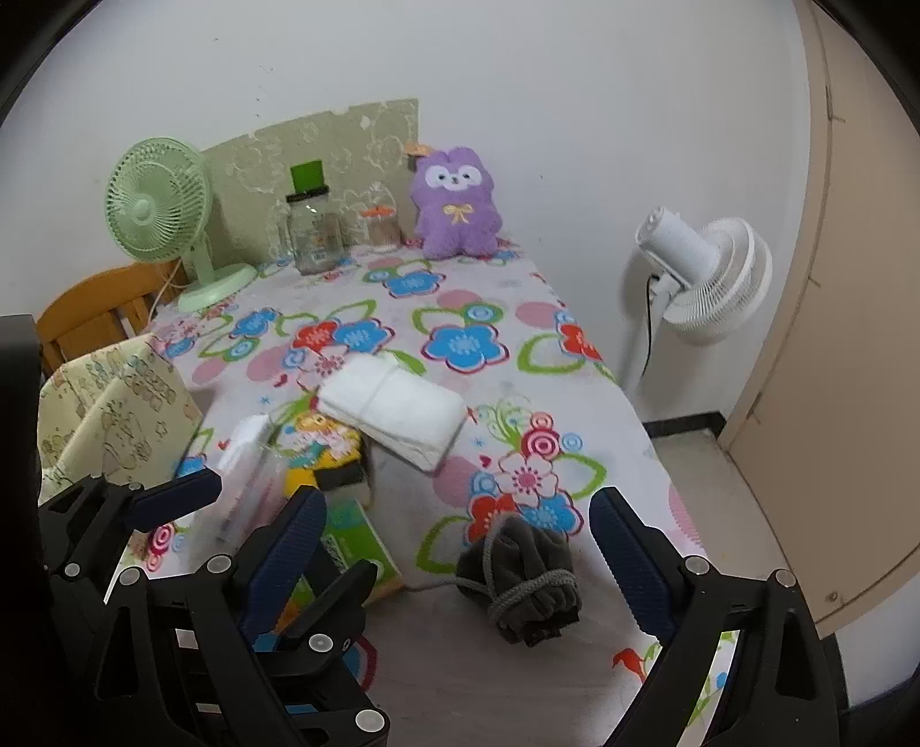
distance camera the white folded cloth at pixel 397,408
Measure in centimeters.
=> 21.8 cm.
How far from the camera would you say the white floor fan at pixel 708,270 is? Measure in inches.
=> 19.7 in.
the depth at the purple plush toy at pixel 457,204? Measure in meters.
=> 0.488 m.
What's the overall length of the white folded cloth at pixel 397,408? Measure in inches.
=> 3.5 in.
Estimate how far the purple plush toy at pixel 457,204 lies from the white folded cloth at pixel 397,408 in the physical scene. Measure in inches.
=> 15.9 in.
